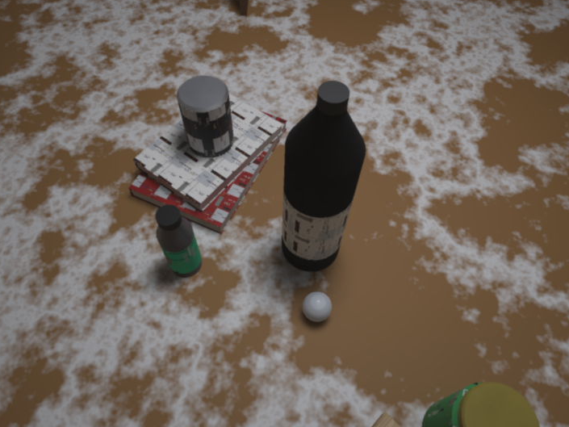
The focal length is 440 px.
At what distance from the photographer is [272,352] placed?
588mm

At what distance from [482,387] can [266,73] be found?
2.195ft

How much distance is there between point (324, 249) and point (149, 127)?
41.0 cm

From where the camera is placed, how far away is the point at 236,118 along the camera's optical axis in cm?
74.6

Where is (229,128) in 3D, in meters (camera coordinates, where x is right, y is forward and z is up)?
(-0.084, 0.670, 0.130)

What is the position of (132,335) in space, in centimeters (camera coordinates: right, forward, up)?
(-20.4, 59.6, -16.4)

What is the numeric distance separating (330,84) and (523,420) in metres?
0.374

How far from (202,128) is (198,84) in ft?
0.209

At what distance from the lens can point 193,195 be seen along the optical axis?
2.171ft

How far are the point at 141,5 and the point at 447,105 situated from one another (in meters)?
0.701

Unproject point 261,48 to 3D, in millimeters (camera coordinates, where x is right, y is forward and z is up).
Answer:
(-47, 912, 347)

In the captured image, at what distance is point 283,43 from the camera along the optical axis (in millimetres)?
922

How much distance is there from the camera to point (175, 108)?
81.6 centimetres

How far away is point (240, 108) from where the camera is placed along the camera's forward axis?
0.758 m

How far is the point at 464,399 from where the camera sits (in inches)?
17.26

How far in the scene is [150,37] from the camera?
0.921 m

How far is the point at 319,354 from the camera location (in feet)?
1.926
